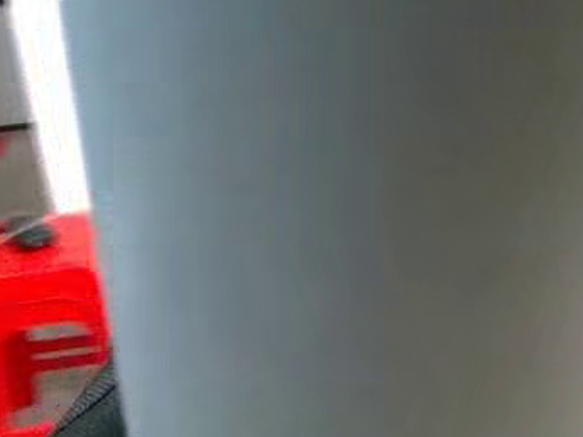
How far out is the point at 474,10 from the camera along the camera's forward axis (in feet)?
0.124

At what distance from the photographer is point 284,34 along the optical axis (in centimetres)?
4.0

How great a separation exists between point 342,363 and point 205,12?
0.026 meters

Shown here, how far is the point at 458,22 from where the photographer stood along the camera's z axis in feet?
0.125

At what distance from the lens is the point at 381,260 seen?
0.045m

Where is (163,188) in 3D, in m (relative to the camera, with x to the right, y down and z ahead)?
(-0.009, -0.002, 0.049)

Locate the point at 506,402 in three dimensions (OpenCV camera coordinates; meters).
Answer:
(0.015, 0.013, 0.049)

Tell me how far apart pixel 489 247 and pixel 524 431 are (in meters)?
0.016

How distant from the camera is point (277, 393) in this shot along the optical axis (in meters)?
0.051

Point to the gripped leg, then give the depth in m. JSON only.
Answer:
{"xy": [413, 201], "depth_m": 0.043}

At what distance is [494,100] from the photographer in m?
0.040

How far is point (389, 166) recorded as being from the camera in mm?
42

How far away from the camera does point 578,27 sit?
0.038 m
